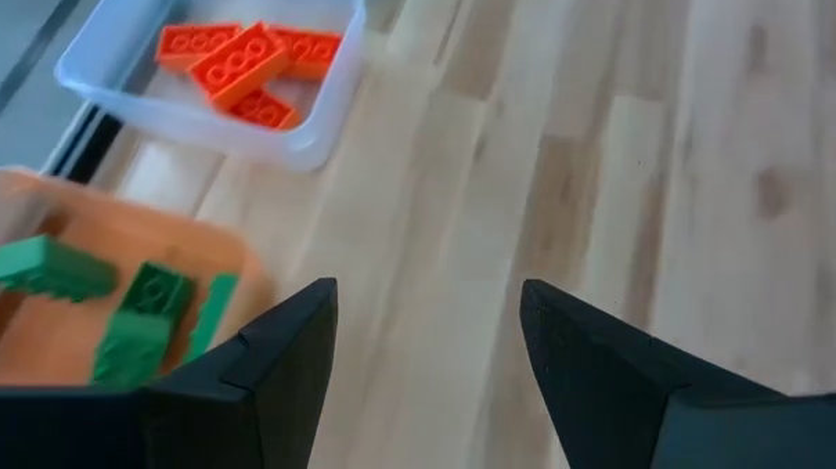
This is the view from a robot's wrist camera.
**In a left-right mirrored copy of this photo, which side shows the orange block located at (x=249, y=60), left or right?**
Right

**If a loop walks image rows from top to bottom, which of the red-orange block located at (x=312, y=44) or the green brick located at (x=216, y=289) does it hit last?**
The green brick

